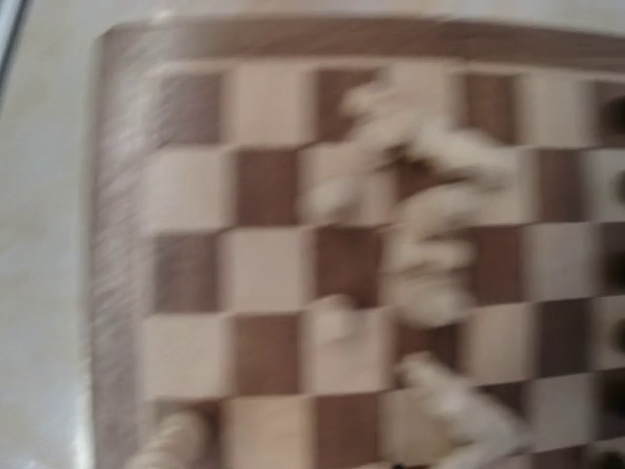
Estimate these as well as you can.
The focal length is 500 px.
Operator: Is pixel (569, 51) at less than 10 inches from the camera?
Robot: yep
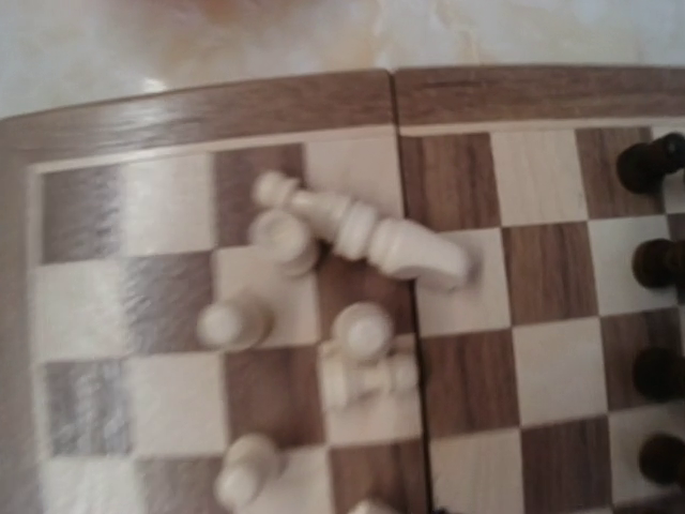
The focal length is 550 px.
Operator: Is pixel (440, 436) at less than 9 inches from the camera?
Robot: yep
